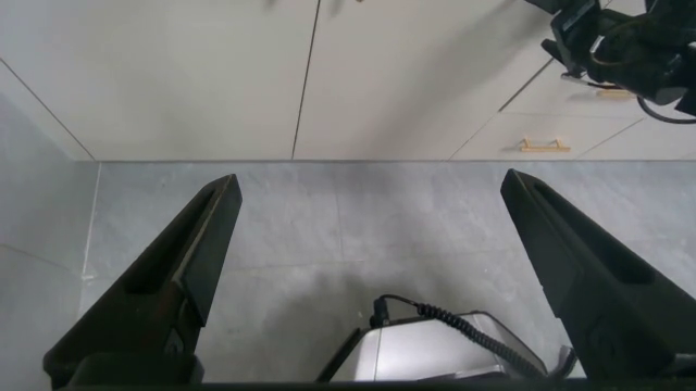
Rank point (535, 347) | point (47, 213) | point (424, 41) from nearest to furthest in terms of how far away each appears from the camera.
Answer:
1. point (424, 41)
2. point (47, 213)
3. point (535, 347)

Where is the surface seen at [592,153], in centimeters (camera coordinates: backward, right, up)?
(-99.7, 71.9, 14.8)

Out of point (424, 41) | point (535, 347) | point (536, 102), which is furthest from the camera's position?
point (535, 347)

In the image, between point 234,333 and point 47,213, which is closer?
point 47,213

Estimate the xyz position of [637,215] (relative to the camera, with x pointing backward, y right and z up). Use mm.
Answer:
(-1167, 1001, -37)

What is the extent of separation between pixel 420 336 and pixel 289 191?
48.1 cm

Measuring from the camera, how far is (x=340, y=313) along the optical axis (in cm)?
80.2

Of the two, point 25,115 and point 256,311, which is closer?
point 25,115

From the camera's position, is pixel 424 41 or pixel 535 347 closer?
pixel 424 41

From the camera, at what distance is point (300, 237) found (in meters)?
0.853

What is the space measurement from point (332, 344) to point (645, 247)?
1.097m

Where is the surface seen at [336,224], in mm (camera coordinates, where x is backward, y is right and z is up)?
(-884, -19, -50)

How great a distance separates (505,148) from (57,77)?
35.48 inches

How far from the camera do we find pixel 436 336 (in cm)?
57.6

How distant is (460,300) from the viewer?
34.48 inches

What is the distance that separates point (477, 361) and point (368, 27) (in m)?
0.559

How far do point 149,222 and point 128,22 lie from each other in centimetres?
48.0

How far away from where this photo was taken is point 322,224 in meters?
0.876

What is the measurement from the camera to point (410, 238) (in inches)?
35.86

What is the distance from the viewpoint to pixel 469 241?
0.947m

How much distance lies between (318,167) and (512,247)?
58.4 cm

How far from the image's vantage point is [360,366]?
52.6cm

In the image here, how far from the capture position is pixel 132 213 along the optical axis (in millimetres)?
782
